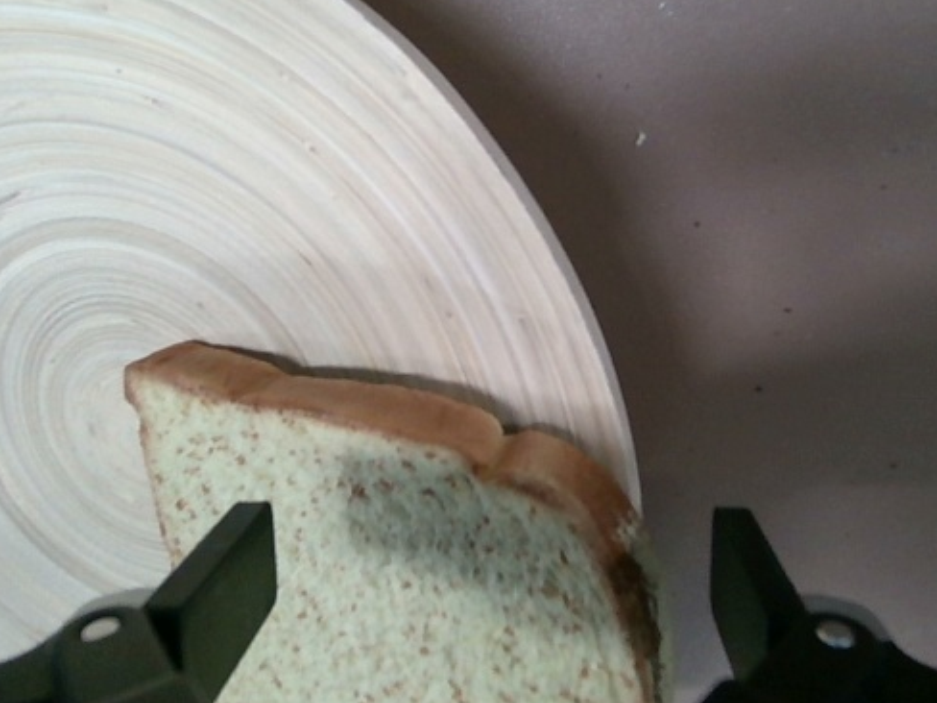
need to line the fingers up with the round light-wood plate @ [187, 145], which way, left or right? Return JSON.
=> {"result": "left"}
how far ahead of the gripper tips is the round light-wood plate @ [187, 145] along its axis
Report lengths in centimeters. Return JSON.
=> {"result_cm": 2.3}
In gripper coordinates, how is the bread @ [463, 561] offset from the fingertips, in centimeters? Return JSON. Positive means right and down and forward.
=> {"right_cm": -0.7, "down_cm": 0.3, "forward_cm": -1.2}
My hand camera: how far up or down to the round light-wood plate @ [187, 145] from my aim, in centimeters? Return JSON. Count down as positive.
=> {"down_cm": -8.3}
